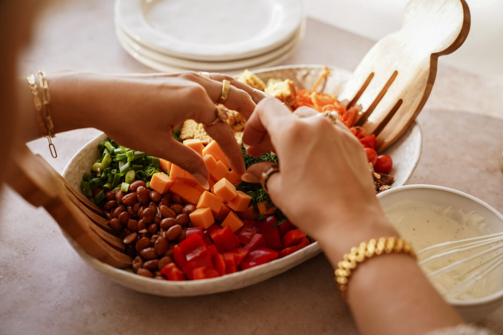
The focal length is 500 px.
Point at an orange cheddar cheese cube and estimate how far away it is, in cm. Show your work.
Position in the image: (186, 192)
Opposite edges: (171, 185), (198, 199)
Size in pixels = √((198 − 171)² + (199 − 185)²) = 30 px
Real size ≈ 3.0 cm
Distance from the camera = focal length × real size ÷ size in pixels = 500 × 3.0 ÷ 30 = 50.0 cm
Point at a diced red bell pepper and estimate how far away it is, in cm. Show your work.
Position in the image: (258, 258)
Opposite edges: (239, 265), (277, 251)
Size in pixels = √((277 − 239)² + (265 − 251)²) = 40 px
Real size ≈ 3.5 cm
Distance from the camera = focal length × real size ÷ size in pixels = 500 × 3.5 ÷ 40 = 43.8 cm
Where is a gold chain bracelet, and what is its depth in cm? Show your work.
Position in the image: (44, 108)
Opposite edges: (36, 73), (55, 157)
Size in pixels = √((55 − 36)² + (157 − 73)²) = 86 px
Real size ≈ 7.0 cm
Distance from the camera = focal length × real size ÷ size in pixels = 500 × 7.0 ÷ 86 = 40.7 cm
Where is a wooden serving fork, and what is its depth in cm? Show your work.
Position in the image: (66, 207)
Opposite edges: (12, 155), (128, 266)
Size in pixels = √((128 − 12)² + (266 − 155)²) = 161 px
Real size ≈ 12.6 cm
Distance from the camera = focal length × real size ÷ size in pixels = 500 × 12.6 ÷ 161 = 39.1 cm
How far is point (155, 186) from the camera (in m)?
0.484
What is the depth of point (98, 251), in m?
0.406
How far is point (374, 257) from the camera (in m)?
0.353
